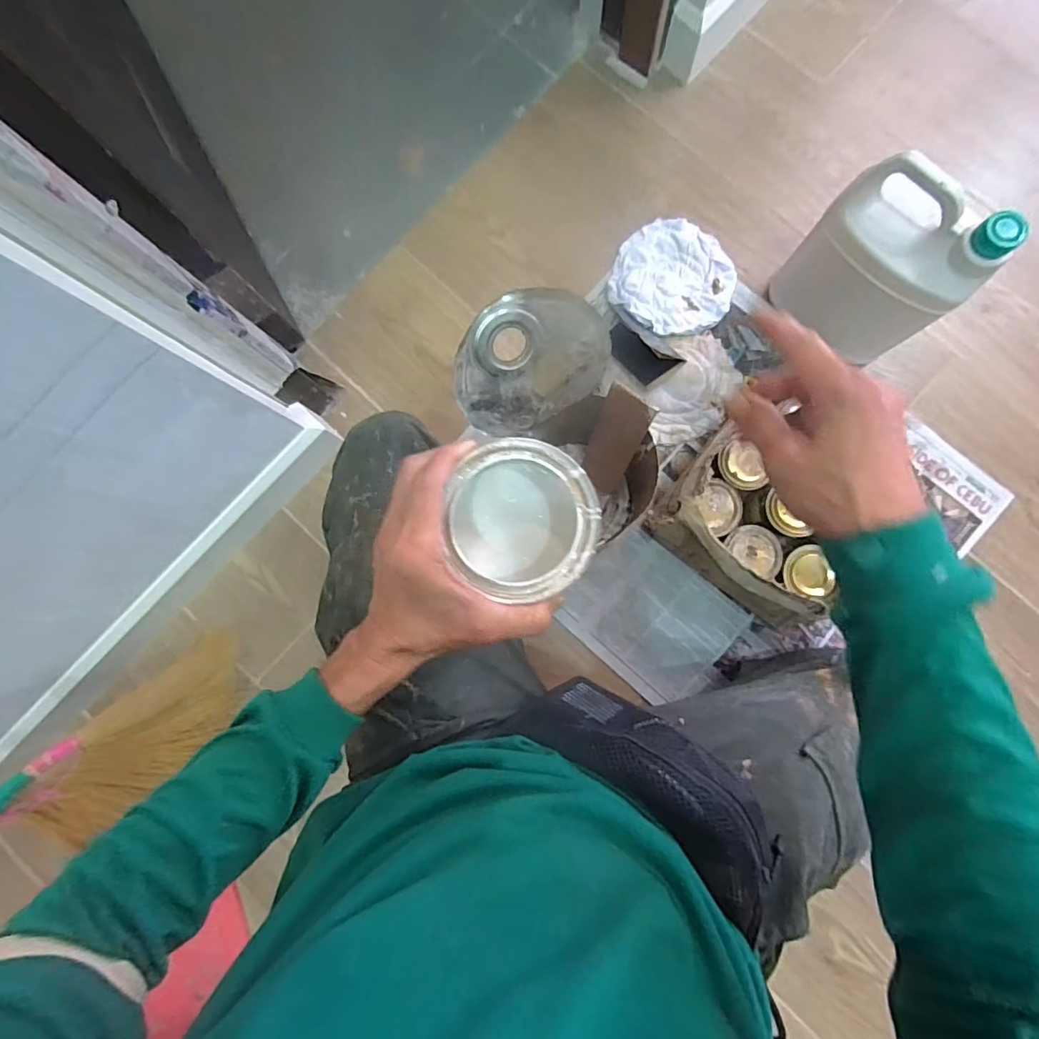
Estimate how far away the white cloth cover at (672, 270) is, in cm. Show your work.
Edge pixels: (607, 278), (738, 278)
Physical size ≈ 18.7 cm
Size in pixels = 738 − 607 = 131 px
Focal length ≈ 520 px
Distance = focal length × physical size ÷ size in pixels = 520 × 18.7 ÷ 131 = 74.2 cm
